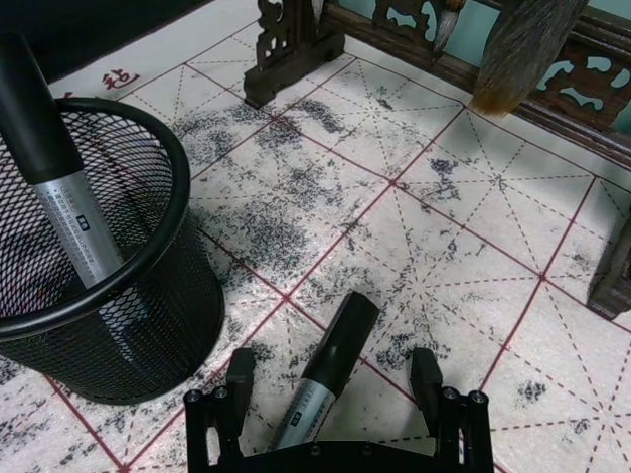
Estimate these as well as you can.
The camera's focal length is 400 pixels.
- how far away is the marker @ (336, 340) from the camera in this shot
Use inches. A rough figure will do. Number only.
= 7
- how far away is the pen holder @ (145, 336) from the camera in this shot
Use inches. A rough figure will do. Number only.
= 5
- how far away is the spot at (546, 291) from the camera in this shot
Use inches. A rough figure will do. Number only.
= 8
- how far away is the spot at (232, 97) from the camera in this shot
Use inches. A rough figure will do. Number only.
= 11
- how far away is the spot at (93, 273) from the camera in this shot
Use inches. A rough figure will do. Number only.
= 5
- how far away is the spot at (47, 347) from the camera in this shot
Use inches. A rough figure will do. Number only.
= 5
